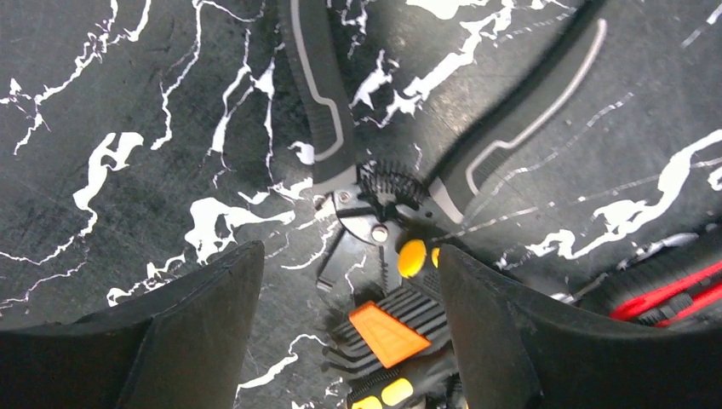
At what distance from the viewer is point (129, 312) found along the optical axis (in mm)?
78

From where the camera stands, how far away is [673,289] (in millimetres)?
179

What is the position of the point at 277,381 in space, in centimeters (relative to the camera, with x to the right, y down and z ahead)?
(-5.0, 11.1, 23.4)

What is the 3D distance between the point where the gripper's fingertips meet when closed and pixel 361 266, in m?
0.04

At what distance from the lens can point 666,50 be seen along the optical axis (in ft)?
0.47

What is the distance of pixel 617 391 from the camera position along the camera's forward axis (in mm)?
53

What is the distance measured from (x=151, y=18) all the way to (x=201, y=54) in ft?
0.07

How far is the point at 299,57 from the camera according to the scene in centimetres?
13.1

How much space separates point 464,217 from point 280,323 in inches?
4.64

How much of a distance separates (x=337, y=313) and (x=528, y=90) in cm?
14.4

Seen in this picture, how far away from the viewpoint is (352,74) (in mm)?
146

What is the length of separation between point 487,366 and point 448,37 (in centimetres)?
11.5

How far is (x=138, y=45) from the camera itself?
0.14 m

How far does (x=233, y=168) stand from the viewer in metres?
0.16

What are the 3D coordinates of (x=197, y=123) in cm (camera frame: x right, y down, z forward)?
(-6.6, -3.5, 15.4)

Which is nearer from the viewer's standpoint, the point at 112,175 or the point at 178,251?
the point at 112,175

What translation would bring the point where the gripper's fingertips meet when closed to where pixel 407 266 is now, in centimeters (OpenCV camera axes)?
(2.6, 0.8, 1.5)

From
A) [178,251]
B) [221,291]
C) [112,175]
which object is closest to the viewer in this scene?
[221,291]

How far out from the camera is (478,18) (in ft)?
0.45

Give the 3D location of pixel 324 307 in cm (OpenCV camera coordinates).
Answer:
(-1.6, 5.5, 20.4)

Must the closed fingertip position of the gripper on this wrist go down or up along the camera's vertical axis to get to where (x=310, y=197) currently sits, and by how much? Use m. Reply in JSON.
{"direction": "up", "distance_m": 0.023}

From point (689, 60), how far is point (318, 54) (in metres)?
0.15

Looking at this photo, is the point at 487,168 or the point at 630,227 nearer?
the point at 487,168

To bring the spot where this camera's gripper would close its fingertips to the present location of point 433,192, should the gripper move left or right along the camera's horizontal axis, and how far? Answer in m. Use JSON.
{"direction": "right", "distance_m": 0.037}

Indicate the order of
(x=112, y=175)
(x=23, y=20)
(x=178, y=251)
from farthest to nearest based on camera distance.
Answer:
(x=178, y=251) > (x=112, y=175) > (x=23, y=20)

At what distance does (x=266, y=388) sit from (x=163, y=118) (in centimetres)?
17.9
